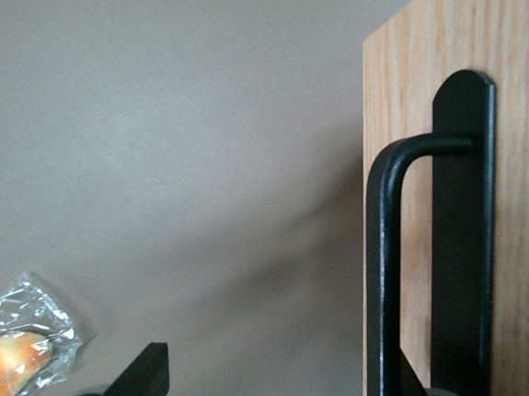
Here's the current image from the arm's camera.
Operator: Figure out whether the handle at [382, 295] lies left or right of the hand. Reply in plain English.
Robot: In this image, the handle at [382, 295] sits on the gripper's right.
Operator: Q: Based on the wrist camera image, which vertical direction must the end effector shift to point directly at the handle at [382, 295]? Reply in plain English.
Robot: In my own camera frame, to point at the handle at [382, 295] I have to go up.
